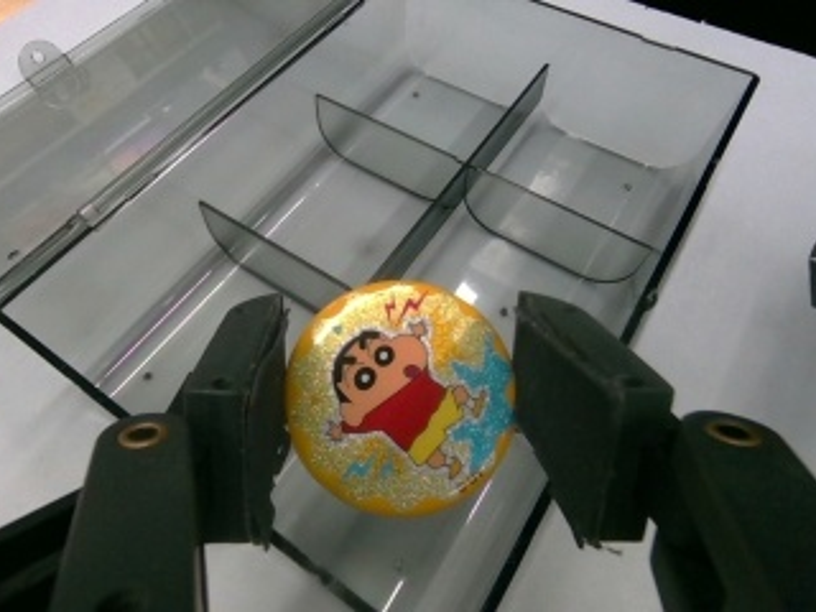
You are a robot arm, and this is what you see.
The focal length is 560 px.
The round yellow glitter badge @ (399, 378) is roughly 3.7 centimetres across.
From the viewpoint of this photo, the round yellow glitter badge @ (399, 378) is 8.8 centimetres away.
